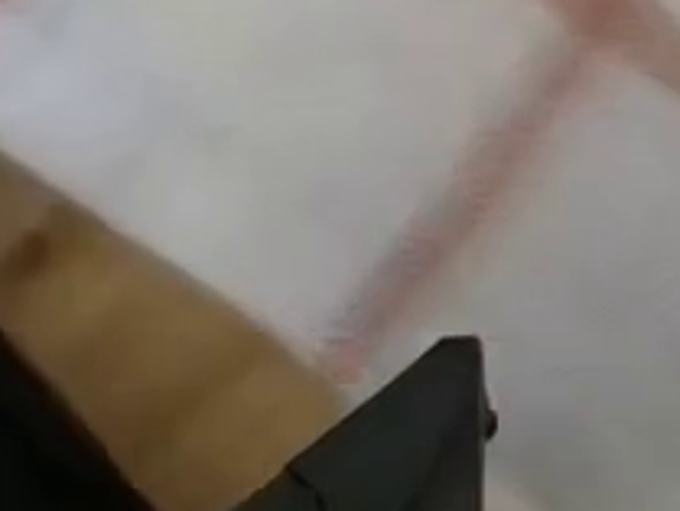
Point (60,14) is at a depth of 13.3 cm.
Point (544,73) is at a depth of 11.7 cm.
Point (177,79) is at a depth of 13.0 cm.
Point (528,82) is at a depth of 11.7 cm.
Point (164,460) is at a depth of 14.4 cm.
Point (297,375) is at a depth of 13.5 cm.
